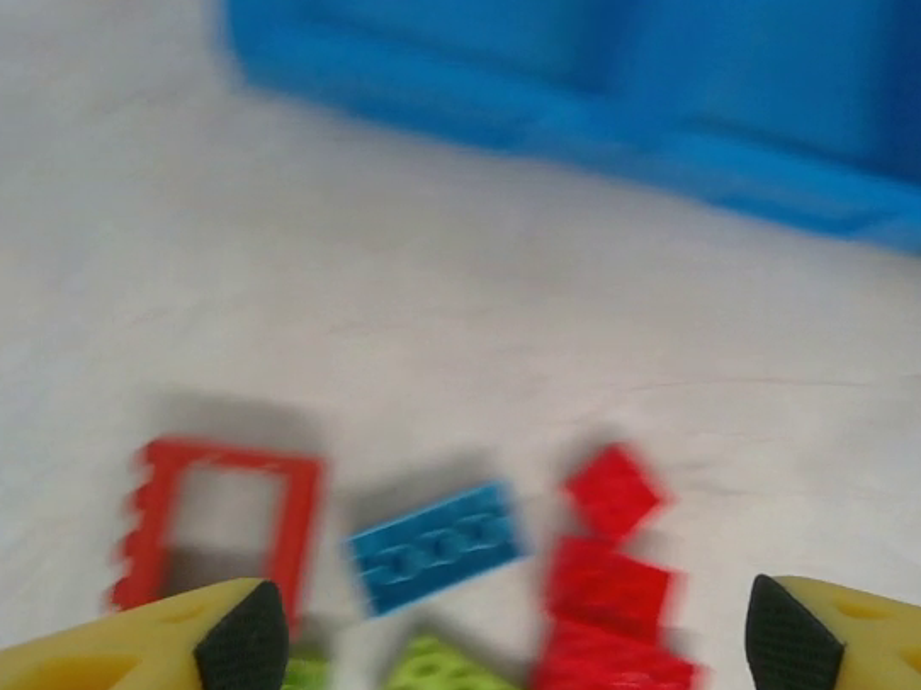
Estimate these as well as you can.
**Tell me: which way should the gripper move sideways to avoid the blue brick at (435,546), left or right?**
right

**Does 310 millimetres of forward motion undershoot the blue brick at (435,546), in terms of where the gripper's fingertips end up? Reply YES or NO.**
NO

